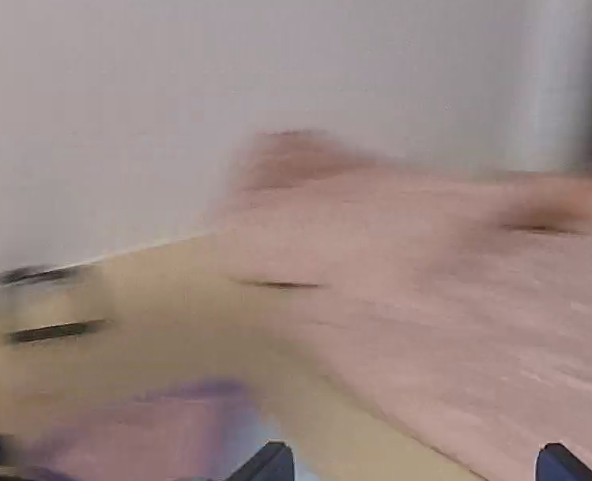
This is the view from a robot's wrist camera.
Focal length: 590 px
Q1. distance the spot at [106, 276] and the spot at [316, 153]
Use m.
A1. approx 0.280 metres

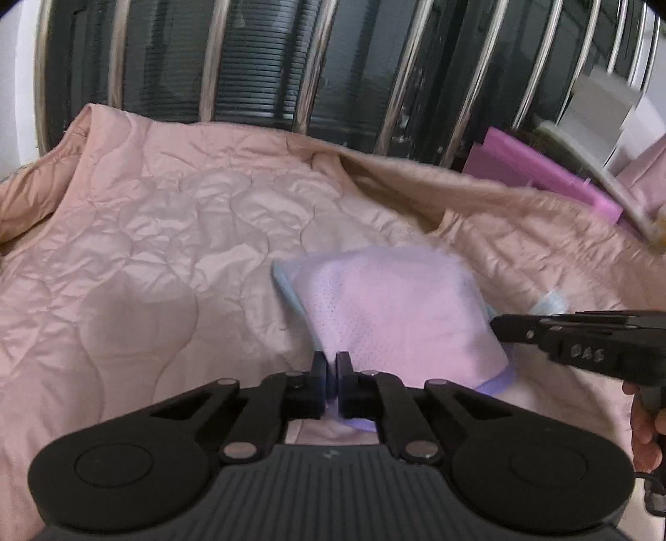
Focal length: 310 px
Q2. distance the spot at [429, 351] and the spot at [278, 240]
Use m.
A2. approx 0.152 metres

